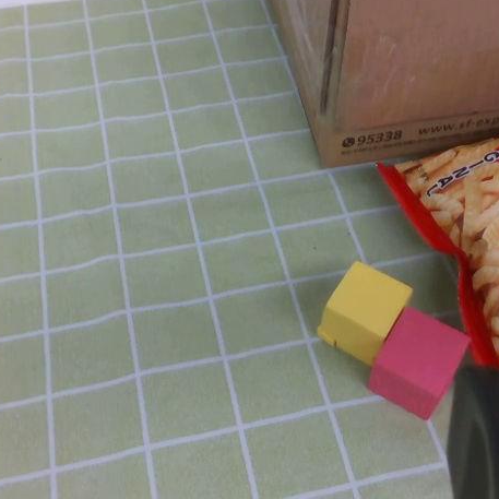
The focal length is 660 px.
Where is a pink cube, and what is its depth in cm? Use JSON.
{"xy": [418, 359], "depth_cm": 32.5}
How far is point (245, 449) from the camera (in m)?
0.337
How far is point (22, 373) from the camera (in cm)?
36.4
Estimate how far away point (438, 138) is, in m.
0.435
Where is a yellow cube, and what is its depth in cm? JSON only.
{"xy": [368, 301], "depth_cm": 34.5}
